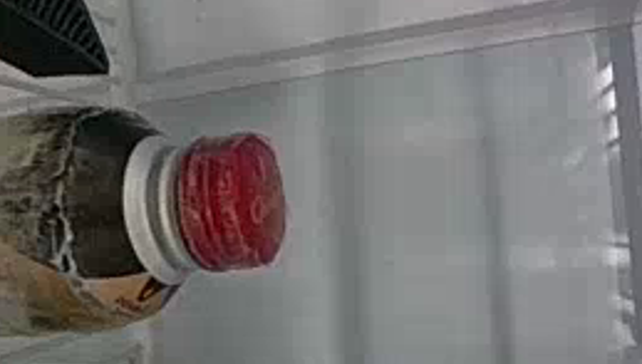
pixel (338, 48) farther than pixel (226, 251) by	167 millimeters
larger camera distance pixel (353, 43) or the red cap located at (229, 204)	pixel (353, 43)
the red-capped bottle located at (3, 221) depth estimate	137 millimeters
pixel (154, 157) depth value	142 millimeters
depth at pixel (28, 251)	135 millimeters
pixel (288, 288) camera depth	310 millimeters
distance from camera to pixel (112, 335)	293 millimeters
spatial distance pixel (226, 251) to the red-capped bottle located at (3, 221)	59 millimeters
